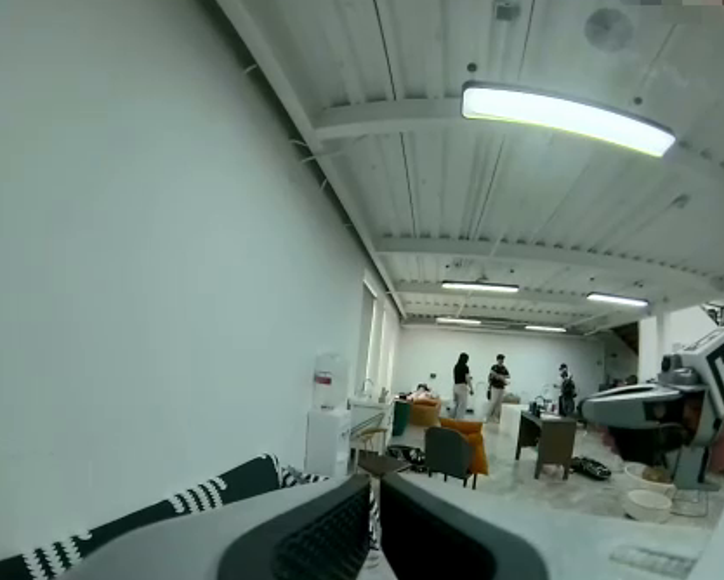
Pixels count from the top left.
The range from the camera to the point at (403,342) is 4.76 m.
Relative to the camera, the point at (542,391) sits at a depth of 3.89 m.
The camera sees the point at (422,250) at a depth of 3.15 m.
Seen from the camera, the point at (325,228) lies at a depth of 2.33 m.
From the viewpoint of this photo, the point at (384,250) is 3.27 m away.
